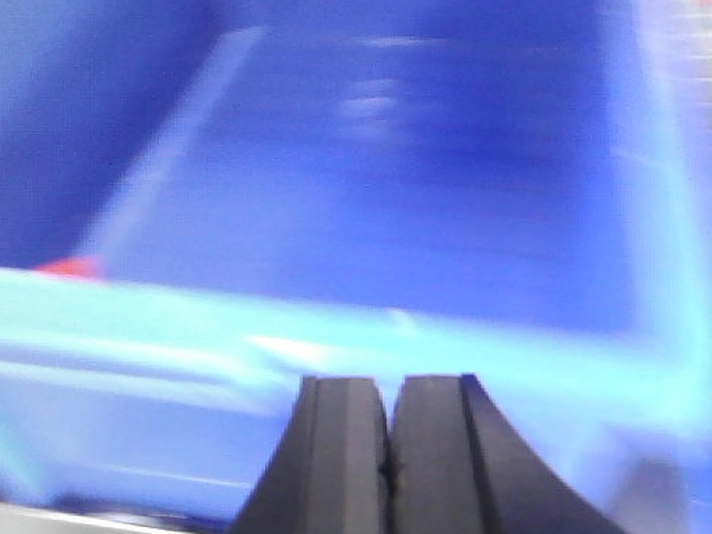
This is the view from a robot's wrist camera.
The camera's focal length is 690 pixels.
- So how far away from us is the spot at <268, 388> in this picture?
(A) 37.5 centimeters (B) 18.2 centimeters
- B
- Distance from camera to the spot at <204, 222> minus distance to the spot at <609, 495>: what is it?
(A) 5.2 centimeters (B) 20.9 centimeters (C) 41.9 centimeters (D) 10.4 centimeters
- B
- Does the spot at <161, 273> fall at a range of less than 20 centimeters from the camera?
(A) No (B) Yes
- A
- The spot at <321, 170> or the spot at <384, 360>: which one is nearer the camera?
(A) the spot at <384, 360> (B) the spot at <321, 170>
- A
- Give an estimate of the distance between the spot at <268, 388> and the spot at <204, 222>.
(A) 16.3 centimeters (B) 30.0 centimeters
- B
